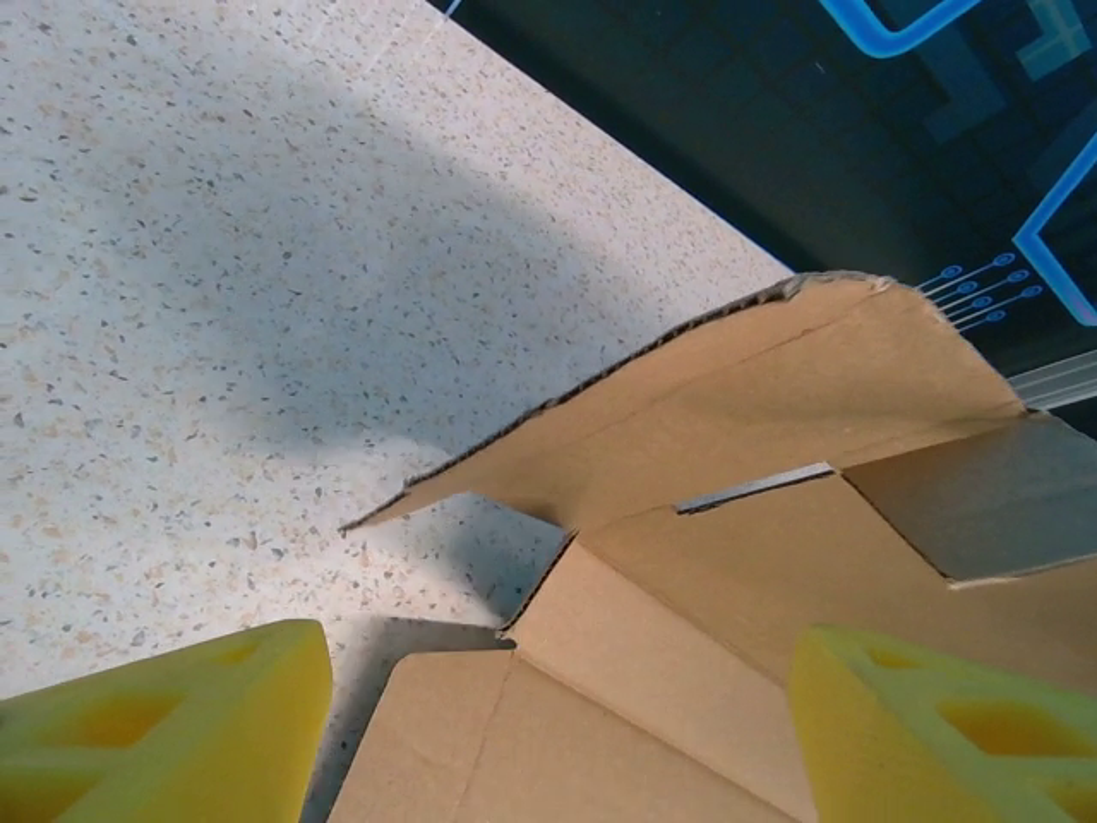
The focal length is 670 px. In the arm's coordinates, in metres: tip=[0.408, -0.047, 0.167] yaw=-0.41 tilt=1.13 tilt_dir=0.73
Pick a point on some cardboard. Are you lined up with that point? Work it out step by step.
Cardboard: pixel (635, 702)
Where the gripper would land if lowered vertically: (212, 709)
Error right in the picture ≈ 0.170 m
Error up in the picture ≈ 0.013 m
Picture right, in the arm's axes = (cos(yaw), sin(yaw)) = (cos(-0.41), sin(-0.41)) = (0.917, -0.399)
Picture up, in the arm's axes = (-sin(yaw), cos(yaw)) = (0.399, 0.917)
Move = error right × picture right + error up × picture up = 0.170 × (0.917, -0.399) + 0.013 × (0.399, 0.917) = (0.161, -0.056) m
New position = tip + move = (0.408, -0.047) + (0.161, -0.056) = (0.569, -0.103) m
Length of the move = √(0.161² + (-0.056)²) = 0.170 m
Lined up (within 0.02 m)? 0.170 ≥ 0.02, so no
